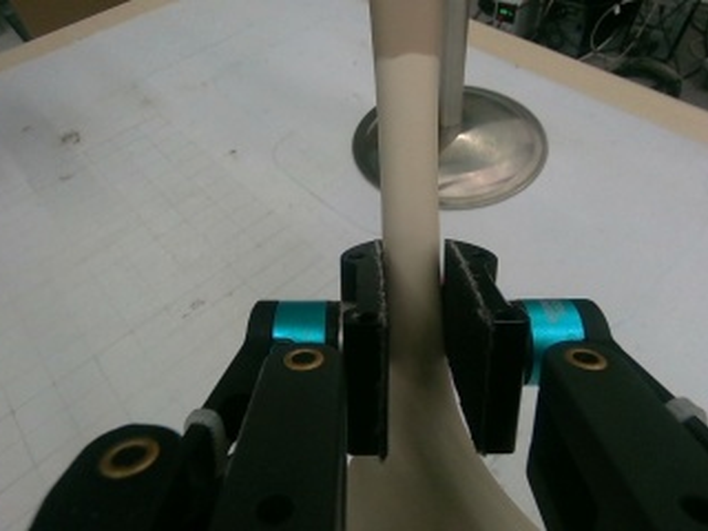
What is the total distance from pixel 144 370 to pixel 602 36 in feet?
5.565

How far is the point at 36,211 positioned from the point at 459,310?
0.384m

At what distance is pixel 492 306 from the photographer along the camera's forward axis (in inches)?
3.12

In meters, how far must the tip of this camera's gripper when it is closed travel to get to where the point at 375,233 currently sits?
0.211

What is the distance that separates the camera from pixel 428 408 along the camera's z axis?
97 millimetres

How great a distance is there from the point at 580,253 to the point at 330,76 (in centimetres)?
27.8

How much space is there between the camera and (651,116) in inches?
14.77

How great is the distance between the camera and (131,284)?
12.42 inches

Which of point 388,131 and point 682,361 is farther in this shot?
point 682,361

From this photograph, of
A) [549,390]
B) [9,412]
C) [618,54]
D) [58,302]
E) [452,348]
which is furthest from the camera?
[618,54]

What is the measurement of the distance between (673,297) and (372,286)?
0.258 metres

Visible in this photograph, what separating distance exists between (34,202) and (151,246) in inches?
4.79

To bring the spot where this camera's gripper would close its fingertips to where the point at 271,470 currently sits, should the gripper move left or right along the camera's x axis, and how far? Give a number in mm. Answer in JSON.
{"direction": "left", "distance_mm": 20}

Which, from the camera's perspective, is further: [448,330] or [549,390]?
[448,330]

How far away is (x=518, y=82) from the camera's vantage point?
41.2cm

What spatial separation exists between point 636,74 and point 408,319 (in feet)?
5.563

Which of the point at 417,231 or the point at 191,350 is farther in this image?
the point at 191,350

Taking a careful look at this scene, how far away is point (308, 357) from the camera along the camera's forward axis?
6.9 cm

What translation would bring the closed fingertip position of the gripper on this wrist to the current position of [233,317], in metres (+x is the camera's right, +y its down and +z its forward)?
(-0.084, 0.025, 0.179)

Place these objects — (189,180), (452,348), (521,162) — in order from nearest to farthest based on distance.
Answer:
(452,348) < (521,162) < (189,180)

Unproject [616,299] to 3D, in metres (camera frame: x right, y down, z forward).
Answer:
(0.151, 0.020, 0.273)

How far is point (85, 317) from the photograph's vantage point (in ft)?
0.993

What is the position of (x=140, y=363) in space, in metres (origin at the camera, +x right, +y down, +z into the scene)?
(-0.122, 0.057, 0.278)

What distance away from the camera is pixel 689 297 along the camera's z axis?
26.9cm

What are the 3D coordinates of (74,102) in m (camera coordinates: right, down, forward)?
(-0.265, -0.154, 0.459)

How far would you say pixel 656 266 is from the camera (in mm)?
283

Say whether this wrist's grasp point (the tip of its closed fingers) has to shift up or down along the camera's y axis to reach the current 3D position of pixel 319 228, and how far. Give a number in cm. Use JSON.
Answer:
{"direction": "up", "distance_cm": 3.1}
